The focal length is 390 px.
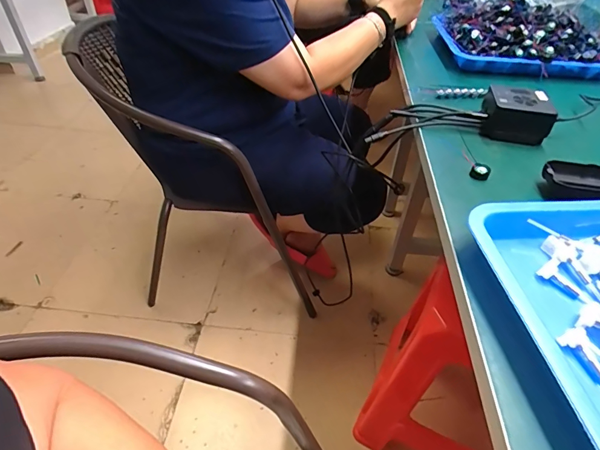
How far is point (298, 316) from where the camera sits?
119.8 cm

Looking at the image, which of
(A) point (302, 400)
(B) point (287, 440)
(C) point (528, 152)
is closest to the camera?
(C) point (528, 152)

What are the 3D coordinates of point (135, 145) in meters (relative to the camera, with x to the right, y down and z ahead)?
(-0.381, -0.185, 0.899)

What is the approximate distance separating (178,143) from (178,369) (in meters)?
0.556

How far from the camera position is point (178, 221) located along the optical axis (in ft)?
4.555

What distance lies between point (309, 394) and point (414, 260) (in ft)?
1.779

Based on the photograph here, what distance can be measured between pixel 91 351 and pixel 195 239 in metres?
1.076

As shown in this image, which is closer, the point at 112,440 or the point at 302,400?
the point at 112,440

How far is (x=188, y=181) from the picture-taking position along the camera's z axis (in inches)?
37.10

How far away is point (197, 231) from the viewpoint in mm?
1446

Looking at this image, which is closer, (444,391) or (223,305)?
(444,391)

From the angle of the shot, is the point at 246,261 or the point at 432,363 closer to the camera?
the point at 432,363

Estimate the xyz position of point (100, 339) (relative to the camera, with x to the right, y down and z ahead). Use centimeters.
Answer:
(-20.0, 11.4, 38.8)

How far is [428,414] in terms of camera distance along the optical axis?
39.85 inches

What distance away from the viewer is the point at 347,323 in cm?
117.5

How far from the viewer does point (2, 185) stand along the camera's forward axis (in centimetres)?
169.8

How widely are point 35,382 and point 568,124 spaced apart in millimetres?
692

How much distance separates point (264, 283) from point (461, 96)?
2.948 ft

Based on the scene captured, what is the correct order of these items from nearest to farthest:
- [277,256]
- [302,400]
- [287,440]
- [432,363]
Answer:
1. [432,363]
2. [287,440]
3. [302,400]
4. [277,256]

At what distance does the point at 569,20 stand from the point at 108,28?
1069 mm

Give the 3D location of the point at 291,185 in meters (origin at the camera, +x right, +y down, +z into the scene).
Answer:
(-0.020, -0.092, 0.897)

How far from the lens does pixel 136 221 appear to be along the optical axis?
5.201ft

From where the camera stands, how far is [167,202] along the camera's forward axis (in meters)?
1.008
